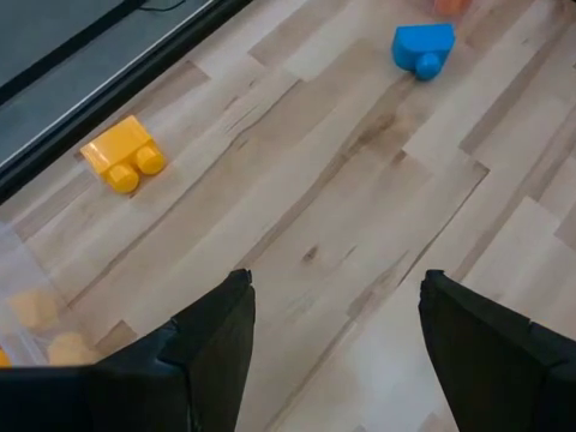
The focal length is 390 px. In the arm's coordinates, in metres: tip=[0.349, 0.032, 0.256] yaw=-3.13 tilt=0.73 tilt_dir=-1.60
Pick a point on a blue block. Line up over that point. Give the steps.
Blue block: at (423, 48)
Where the gripper would land: (305, 347)
Gap right in the image ≈ 0.129 m
Gap up in the image ≈ 0.314 m
Image right, in the arm's axes = (cos(yaw), sin(yaw)) = (cos(-3.13), sin(-3.13)) = (-1.000, -0.012)
Image up, in the arm's axes = (-sin(yaw), cos(yaw)) = (0.012, -1.000)
Move = gap right × image right + gap up × image up = 0.129 × (-1.000, -0.012) + 0.314 × (0.012, -1.000) = (-0.125, -0.316) m
New position = tip + move = (0.349, 0.032) + (-0.125, -0.316) = (0.224, -0.284) m
Length of the move = √((-0.125)² + (-0.316)²) = 0.340 m
Lined up to begin with (within 0.02 m)? 0.340 ≥ 0.02, so no
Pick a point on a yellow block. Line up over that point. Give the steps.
Yellow block: at (123, 153)
Where the gripper would land: (305, 347)
Gap right in the image ≈ -0.184 m
Gap up in the image ≈ 0.181 m
Image right, in the arm's axes = (cos(yaw), sin(yaw)) = (cos(-3.13), sin(-3.13)) = (-1.000, -0.012)
Image up, in the arm's axes = (-sin(yaw), cos(yaw)) = (0.012, -1.000)
Move = gap right × image right + gap up × image up = -0.184 × (-1.000, -0.012) + 0.181 × (0.012, -1.000) = (0.186, -0.179) m
New position = tip + move = (0.349, 0.032) + (0.186, -0.179) = (0.535, -0.147) m
Length of the move = √(0.186² + (-0.179)²) = 0.258 m
Lined up to begin with (within 0.02 m)? 0.258 ≥ 0.02, so no
